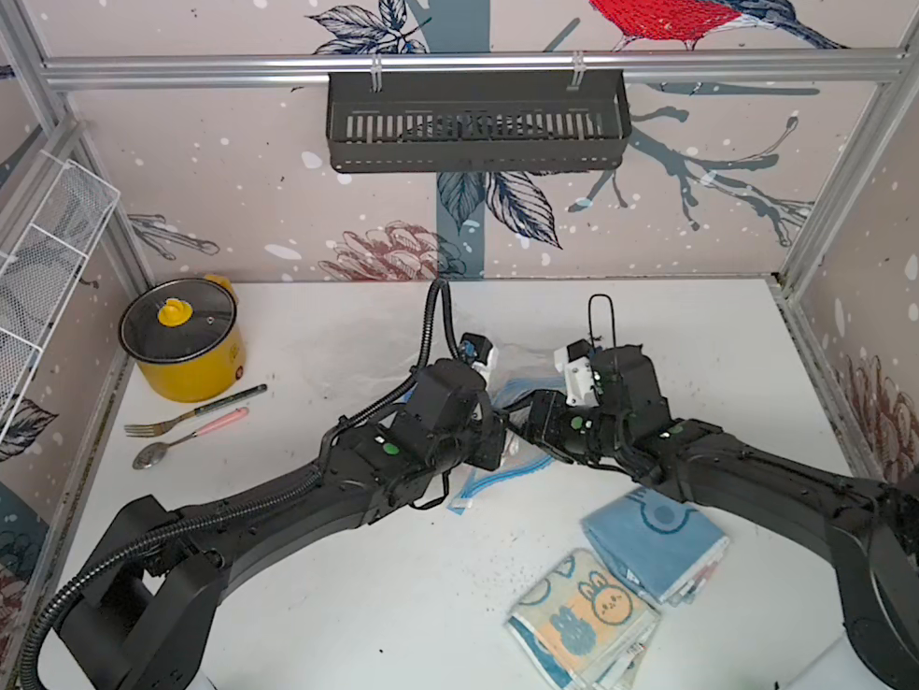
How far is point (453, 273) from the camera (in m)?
1.265
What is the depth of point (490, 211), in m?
1.176
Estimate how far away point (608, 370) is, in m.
0.721
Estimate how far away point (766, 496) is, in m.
0.564
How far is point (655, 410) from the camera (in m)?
0.723
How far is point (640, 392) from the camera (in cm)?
71.4
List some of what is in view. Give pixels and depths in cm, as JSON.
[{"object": "bunny print folded towel", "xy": [573, 596], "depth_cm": 85.0}, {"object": "black hanging wire basket", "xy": [374, 127], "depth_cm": 94.8}, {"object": "glass lid yellow knob", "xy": [181, 319], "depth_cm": 100.4}, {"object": "green handled fork", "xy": [135, 431], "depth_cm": 102.9}, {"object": "pink handled spoon", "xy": [154, 452], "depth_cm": 101.5}, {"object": "yellow electric pot", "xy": [184, 337], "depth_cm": 100.0}]
